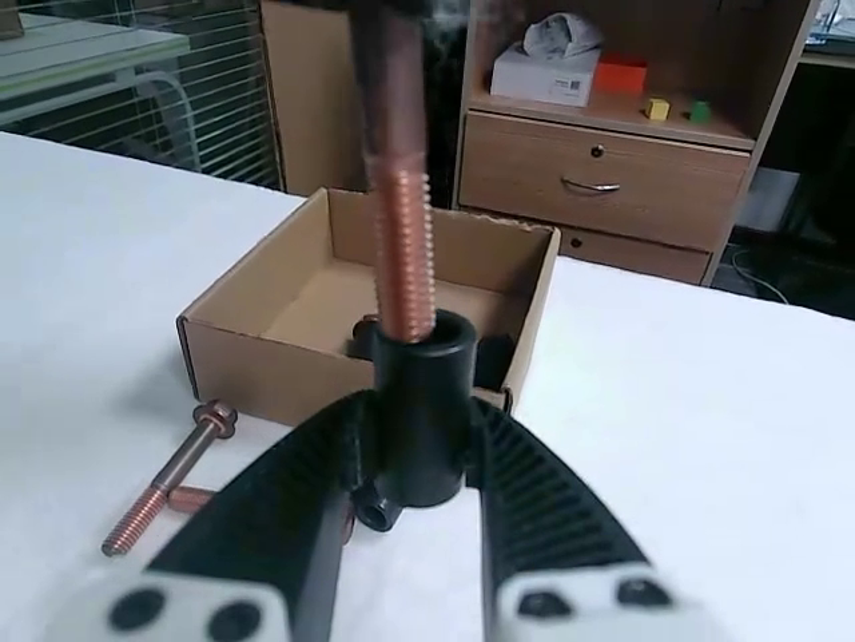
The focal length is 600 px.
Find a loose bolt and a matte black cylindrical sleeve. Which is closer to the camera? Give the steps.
Loose bolt: at (167, 483), depth ~ 24.0 cm
Matte black cylindrical sleeve: at (425, 388), depth ~ 11.0 cm
Compare the depths: 11.0 < 24.0
Closer: matte black cylindrical sleeve
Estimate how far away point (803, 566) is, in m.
0.24
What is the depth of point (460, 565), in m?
0.23
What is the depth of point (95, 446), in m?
0.27
